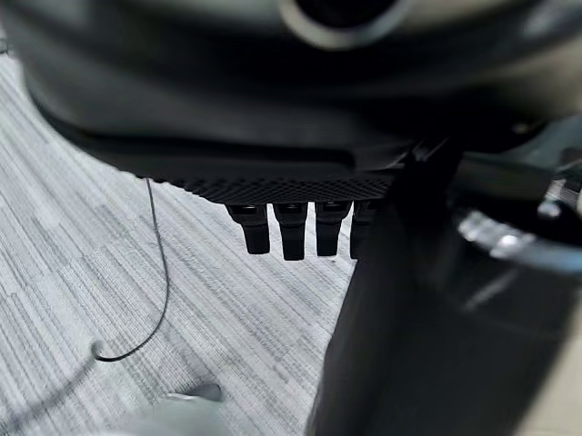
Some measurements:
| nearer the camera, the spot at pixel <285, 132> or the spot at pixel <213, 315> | spot at pixel <285, 132> |
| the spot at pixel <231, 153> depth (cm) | 6 |
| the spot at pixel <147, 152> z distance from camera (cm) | 6 |
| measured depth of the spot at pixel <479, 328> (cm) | 5 |
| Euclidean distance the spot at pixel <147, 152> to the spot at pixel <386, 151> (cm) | 5 |
